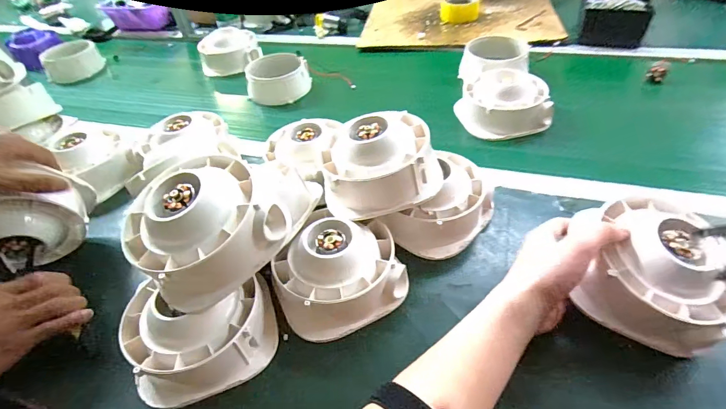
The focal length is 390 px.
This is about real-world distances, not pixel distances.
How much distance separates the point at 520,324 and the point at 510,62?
1.837ft

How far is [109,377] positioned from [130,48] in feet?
2.95

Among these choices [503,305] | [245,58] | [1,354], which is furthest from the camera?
[245,58]

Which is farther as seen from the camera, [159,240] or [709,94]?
[709,94]

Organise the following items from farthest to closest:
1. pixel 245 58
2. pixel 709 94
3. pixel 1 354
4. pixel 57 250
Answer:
pixel 245 58 → pixel 709 94 → pixel 57 250 → pixel 1 354

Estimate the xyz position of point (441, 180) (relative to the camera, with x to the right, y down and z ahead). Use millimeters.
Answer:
(89, -27, 439)

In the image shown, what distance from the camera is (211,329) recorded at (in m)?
0.36

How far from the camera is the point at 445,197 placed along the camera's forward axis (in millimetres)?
451

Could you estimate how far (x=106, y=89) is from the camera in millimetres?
880

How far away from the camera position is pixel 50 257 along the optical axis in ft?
1.48

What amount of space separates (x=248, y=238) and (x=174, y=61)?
0.81 meters

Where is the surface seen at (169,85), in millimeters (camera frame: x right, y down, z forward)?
(-425, -261, 853)

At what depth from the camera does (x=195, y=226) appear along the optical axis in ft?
1.08

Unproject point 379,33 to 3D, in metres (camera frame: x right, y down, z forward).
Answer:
(0.040, -0.415, 0.945)

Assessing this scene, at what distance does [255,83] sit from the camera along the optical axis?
0.74 meters

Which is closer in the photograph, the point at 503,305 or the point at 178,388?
the point at 503,305

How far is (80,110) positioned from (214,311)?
0.68 m

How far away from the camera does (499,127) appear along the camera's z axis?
2.004 ft

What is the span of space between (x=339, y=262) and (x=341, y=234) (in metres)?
0.03

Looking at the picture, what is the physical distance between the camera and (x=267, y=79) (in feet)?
2.36

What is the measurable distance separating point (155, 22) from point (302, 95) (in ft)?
2.13

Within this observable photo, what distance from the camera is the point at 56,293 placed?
388mm

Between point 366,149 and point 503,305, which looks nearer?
point 503,305
